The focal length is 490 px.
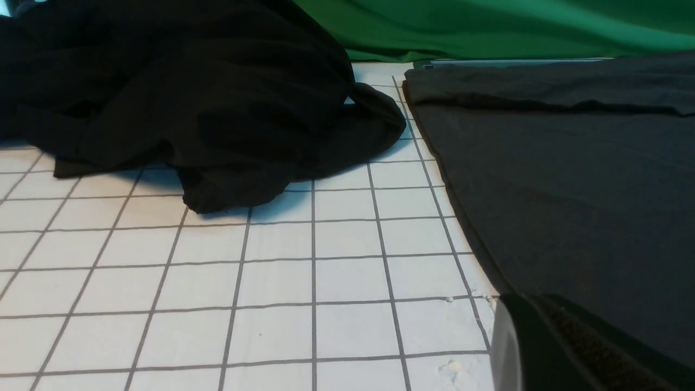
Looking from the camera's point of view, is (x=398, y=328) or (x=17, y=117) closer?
(x=398, y=328)

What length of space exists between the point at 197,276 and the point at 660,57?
0.595 metres

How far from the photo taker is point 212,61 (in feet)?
1.247

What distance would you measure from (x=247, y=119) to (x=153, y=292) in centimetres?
13.3

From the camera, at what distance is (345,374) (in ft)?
0.858

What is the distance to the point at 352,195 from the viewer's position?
1.280ft

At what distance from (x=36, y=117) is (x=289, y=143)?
0.224 m

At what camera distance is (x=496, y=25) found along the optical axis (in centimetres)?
59.1

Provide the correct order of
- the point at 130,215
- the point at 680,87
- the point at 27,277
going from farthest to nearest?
the point at 680,87
the point at 130,215
the point at 27,277

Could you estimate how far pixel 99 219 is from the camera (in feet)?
1.201

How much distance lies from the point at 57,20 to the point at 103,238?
24.0 cm

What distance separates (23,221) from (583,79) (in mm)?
549

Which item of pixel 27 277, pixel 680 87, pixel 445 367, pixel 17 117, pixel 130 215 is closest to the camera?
pixel 445 367

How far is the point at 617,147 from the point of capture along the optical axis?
0.440 metres

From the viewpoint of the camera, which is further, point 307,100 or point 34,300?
point 307,100

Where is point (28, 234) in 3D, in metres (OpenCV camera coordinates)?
(-0.229, 0.023, 0.352)

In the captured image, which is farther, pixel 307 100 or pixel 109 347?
pixel 307 100

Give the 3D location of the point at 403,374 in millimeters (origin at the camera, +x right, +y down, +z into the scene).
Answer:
(29, 92, 261)

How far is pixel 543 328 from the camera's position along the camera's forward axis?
0.096 metres

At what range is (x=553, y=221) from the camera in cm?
36.0

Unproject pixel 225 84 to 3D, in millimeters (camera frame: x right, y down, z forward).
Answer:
(-91, -86, 361)

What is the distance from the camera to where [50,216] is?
14.50 inches

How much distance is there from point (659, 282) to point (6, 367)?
0.386 meters
